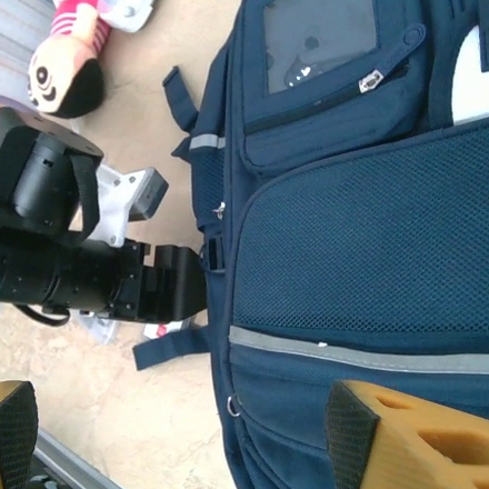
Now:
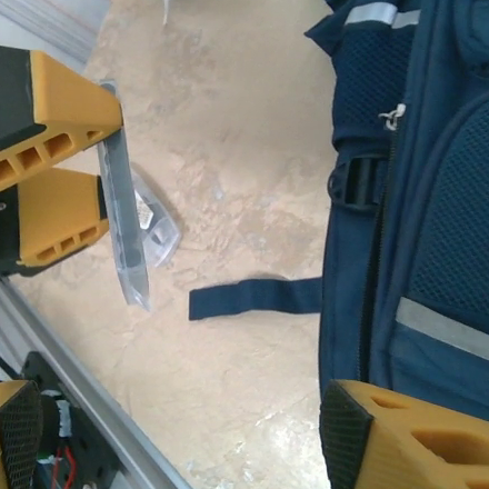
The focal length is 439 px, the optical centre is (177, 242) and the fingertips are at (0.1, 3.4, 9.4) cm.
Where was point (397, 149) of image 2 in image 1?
[224, 232]
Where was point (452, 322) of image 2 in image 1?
[254, 333]
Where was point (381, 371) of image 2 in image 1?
[226, 375]
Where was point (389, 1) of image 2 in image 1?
[212, 132]
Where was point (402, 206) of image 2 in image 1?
[231, 267]
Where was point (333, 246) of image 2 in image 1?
[211, 300]
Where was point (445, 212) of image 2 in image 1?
[244, 268]
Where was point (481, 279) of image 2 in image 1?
[266, 304]
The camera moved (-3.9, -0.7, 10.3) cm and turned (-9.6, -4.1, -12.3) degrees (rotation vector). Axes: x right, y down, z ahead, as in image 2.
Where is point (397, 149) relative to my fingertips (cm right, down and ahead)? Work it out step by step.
Same point in image 1: (224, 232)
Lens distortion: small
Without the rotation = (224, 232) rotated by (9.6, 4.1, 12.3) degrees = (266, 172)
Parallax in x = 266 - 397 = -131 px
Pixels from centre = 266 - 177 = 89 px
Depth = (focal length · move right - pixels from centre · move ahead) / parallax = (439 · (-3.9) - 89 · 10.3) / (-131) = (-1712.1 - 916.7) / (-131) = -2628.8 / (-131) = 20.1 cm
Right of the camera = (x - centre x) · depth / focal length = (397 - 177) · 20.1 / 439 = 10.1 cm
Down from the camera = (y - centre y) · depth / focal length = (149 - 242) · 20.1 / 439 = -4.3 cm
Offset = (right, down, depth) - fingertips = (10.1, -4.3, 20.1) - (0.1, 3.4, 9.4) = (10.0, -7.7, 10.7) cm
Between the fingers? no
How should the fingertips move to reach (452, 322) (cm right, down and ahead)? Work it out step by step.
Same point in image 1: (254, 333)
Lens distortion: small
Without the rotation = (254, 333) rotated by (9.6, 4.1, 12.3) degrees = (271, 277)
Parallax in x = 271 - 452 = -181 px
Pixels from centre = 271 - 177 = 94 px
Depth = (focal length · move right - pixels from centre · move ahead) / parallax = (439 · (-3.9) - 94 · 10.3) / (-181) = (-1712.1 - 968.2) / (-181) = -2680.3 / (-181) = 14.8 cm
Right of the camera = (x - centre x) · depth / focal length = (452 - 177) · 14.8 / 439 = 9.3 cm
Down from the camera = (y - centre y) · depth / focal length = (322 - 242) · 14.8 / 439 = 2.7 cm
Offset = (right, down, depth) - fingertips = (9.3, 2.7, 14.8) - (0.1, 3.4, 9.4) = (9.2, -0.7, 5.4) cm
Between the fingers? no
